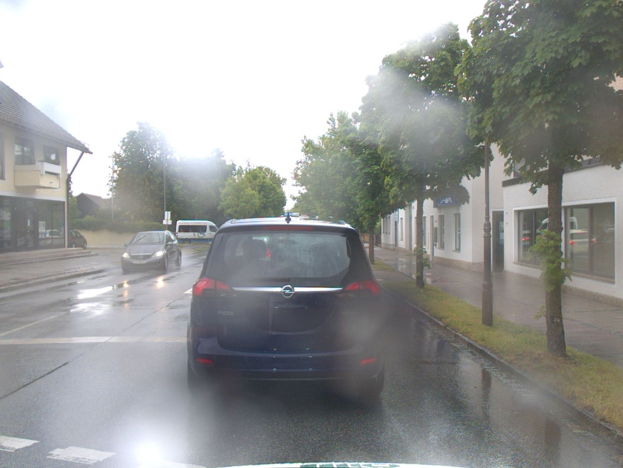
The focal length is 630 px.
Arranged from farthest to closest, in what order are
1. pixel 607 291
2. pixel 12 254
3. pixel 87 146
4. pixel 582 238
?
pixel 87 146
pixel 582 238
pixel 12 254
pixel 607 291

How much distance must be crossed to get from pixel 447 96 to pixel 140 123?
46.3 meters

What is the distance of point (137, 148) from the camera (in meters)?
56.4

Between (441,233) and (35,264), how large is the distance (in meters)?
19.6

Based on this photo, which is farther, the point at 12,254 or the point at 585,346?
the point at 12,254

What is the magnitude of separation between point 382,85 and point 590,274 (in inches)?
251

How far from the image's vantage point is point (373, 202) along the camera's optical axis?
27804 millimetres

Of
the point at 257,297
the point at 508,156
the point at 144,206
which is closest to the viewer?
the point at 257,297

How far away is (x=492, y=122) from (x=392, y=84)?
7.70 m

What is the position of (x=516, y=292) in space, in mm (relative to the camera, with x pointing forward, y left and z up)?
(15931, -5220, -1412)

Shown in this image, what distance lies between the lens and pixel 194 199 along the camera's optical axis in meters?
57.8

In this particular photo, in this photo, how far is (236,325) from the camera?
16.8 ft

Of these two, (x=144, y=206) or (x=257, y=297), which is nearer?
(x=257, y=297)

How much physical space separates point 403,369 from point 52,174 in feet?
105

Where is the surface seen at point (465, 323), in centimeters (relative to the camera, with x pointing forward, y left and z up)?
(973, -240, -133)

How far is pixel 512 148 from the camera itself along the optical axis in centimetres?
728

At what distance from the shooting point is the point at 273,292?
5.21 m

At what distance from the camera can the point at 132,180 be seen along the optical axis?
54778 millimetres

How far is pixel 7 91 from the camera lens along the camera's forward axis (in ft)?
124

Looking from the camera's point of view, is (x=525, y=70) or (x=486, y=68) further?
(x=486, y=68)

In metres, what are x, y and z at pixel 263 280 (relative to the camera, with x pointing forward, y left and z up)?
(5.15, 0.40, -0.36)

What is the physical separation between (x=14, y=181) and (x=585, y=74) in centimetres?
3064

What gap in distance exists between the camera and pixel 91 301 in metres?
14.4
